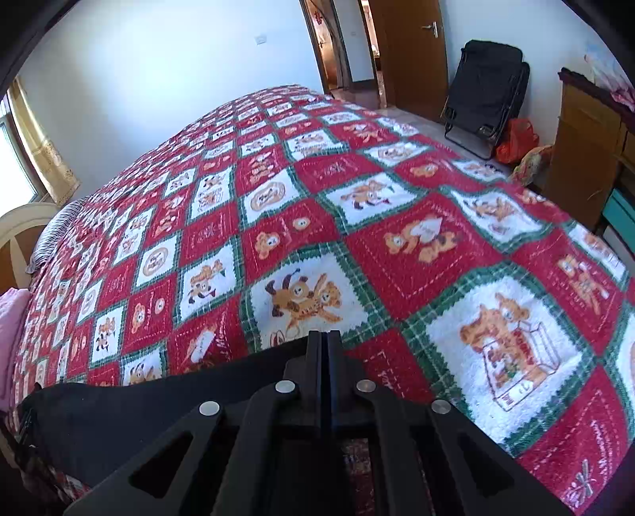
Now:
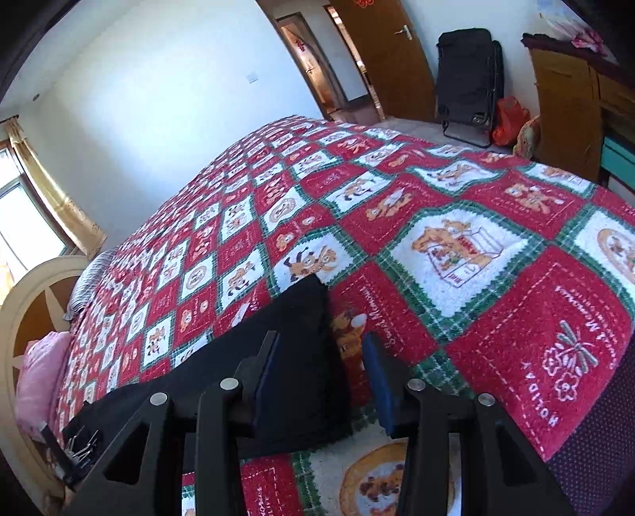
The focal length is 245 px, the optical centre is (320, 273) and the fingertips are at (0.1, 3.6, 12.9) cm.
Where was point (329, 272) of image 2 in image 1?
[330, 325]
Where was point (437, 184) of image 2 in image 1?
[478, 222]
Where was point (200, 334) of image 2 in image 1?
[152, 345]
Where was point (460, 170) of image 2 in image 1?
[502, 208]
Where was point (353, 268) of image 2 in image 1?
[367, 333]
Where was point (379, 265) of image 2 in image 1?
[408, 343]
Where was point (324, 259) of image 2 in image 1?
[322, 296]
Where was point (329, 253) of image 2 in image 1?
[330, 289]
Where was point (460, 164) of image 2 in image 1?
[501, 199]
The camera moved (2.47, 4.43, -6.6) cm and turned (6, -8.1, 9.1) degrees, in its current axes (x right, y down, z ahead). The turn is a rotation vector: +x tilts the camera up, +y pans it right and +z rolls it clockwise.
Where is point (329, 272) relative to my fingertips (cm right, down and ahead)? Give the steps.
Match in image 1: (330, 325)
Lens distortion: small
With the camera's turn undone = (330, 325) rotated by (-6, 8.1, -9.1) degrees = (376, 349)
Shift in y = 349 - 272 = 77 px
Pixels from centre = 349 - 273 = 76 px
Depth = (focal length * move down - pixels from centre * move ahead) / shift = (245 * 4.43 - 76 * (-6.6)) / 77 = (1085.35 - (-501.6)) / 77 = 1586.95 / 77 = 20.6 cm
Right of the camera = (x - centre x) * depth / focal length = (329 - 320) * 20.6 / 245 = 0.8 cm
Down from the camera = (y - centre y) * depth / focal length = (272 - 273) * 20.6 / 245 = -0.1 cm
From the fingertips = (right, down, depth) - fingertips = (0.8, -0.1, 20.6) - (0.1, 3.6, 12.9) = (0.7, -3.7, 7.7) cm
Between the fingers? no
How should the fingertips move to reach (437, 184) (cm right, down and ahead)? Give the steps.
Match in image 1: (478, 222)
Lens distortion: too large to triangulate
Estimated depth ~ 21.6 cm
Right of the camera ~ 11.9 cm
Down from the camera ~ -9.0 cm
From the fingertips = (right, down, depth) - fingertips = (11.9, -9.0, 21.6) - (0.1, 3.6, 12.9) = (11.8, -12.6, 8.7) cm
Between the fingers? no
